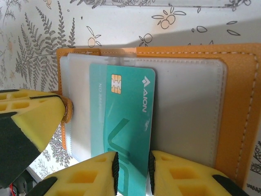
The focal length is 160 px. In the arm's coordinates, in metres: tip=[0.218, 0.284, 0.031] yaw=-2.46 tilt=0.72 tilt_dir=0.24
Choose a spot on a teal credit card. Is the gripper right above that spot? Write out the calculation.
Teal credit card: at (124, 110)
Going straight down, the gripper lands at: (136, 156)
Error right in the picture ≈ -0.009 m
Error up in the picture ≈ 0.027 m
Picture right, in the arm's axes = (cos(yaw), sin(yaw)) = (cos(-2.46), sin(-2.46)) = (-0.777, -0.630)
Picture up, in the arm's axes = (-sin(yaw), cos(yaw)) = (0.630, -0.777)
Move = error right × picture right + error up × picture up = -0.009 × (-0.777, -0.630) + 0.027 × (0.630, -0.777) = (0.024, -0.015) m
Goal = tip + move = (0.218, 0.284) + (0.024, -0.015) = (0.242, 0.269) m
Length of the move = √(0.024² + (-0.015)²) = 0.028 m
Lined up (within 0.02 m)? 0.028 ≥ 0.02, so no
